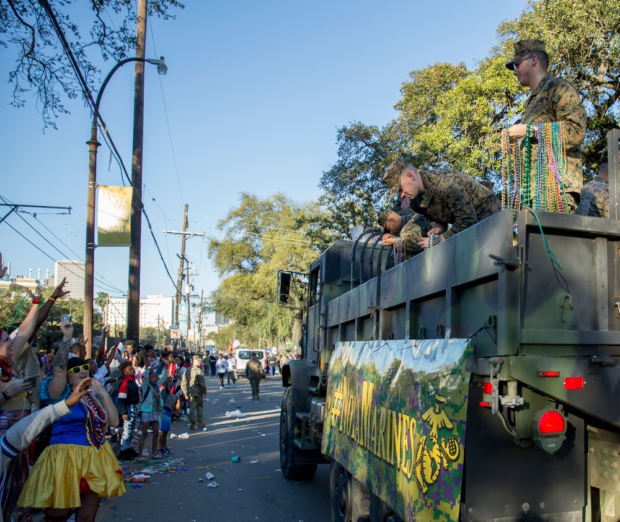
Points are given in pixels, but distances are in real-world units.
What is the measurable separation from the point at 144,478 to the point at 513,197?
7.48 meters

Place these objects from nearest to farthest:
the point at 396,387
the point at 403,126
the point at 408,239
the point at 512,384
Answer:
the point at 512,384 → the point at 396,387 → the point at 408,239 → the point at 403,126

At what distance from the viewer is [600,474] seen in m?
3.42

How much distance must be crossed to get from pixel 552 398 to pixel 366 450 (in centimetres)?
201

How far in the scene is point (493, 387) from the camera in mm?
2980

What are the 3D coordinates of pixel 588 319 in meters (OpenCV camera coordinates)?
(1.52, 0.32, 3.19)

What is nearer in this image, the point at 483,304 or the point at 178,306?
the point at 483,304

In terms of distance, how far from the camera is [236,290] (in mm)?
45812

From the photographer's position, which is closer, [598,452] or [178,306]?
[598,452]

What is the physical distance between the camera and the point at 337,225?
77.2 ft

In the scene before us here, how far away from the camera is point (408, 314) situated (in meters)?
4.49

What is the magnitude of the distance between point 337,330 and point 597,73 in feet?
39.4

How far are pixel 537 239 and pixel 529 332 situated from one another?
1.69ft

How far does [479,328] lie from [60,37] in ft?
24.1

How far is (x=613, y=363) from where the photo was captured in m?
3.05

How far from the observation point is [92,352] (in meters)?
13.2

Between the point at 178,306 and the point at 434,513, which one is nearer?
the point at 434,513

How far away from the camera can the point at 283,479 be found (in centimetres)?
916

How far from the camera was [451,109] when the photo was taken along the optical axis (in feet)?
53.8

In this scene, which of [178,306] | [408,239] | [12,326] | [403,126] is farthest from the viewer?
[178,306]

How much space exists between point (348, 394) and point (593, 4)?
13.3 metres

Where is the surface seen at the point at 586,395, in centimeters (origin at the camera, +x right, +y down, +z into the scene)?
(142, 69, 300)

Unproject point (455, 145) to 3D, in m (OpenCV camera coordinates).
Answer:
(3.95, -3.15, 15.85)
